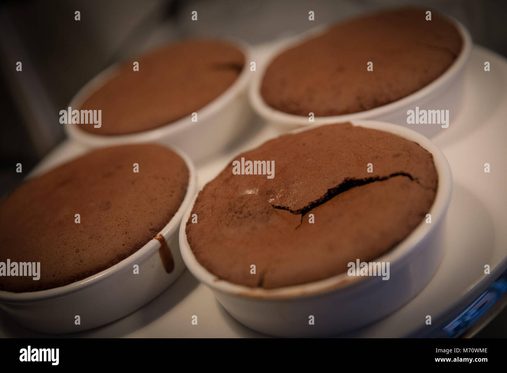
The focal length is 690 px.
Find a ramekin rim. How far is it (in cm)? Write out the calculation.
Position in the image: (339, 278)
Edges: (214, 290), (451, 178)
Span in pixels = sqrt((451 - 214)^2 + (290 - 178)^2) = 262 px
Actual span: about 10.0 cm
Depth = focal length * actual span / span in pixels = 690 * 10.0 / 262 = 26.3 cm
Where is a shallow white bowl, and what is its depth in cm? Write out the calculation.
Position in the image: (339, 288)
Edges: (236, 319), (443, 228)
Span in pixels = sqrt((443 - 236)^2 + (319 - 228)^2) = 226 px
Actual span: about 8.6 cm
Depth = focal length * actual span / span in pixels = 690 * 8.6 / 226 = 26.3 cm
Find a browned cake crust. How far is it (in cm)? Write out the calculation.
Position in the image: (318, 192)
Edges: (192, 247), (433, 166)
Span in pixels = sqrt((433 - 192)^2 + (247 - 166)^2) = 254 px
Actual span: about 10.3 cm
Depth = focal length * actual span / span in pixels = 690 * 10.3 / 254 = 28.0 cm
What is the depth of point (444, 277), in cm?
27.7
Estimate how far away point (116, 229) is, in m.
0.309
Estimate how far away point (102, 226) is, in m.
0.312
